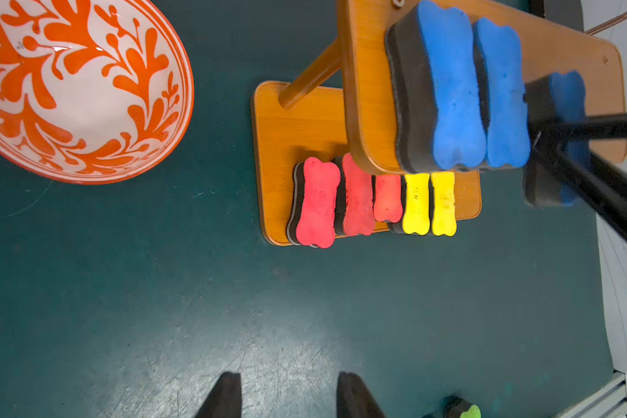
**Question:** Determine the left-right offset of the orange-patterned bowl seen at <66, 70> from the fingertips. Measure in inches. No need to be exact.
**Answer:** left: 6 in

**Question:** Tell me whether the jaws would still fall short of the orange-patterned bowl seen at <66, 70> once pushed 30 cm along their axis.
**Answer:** nope

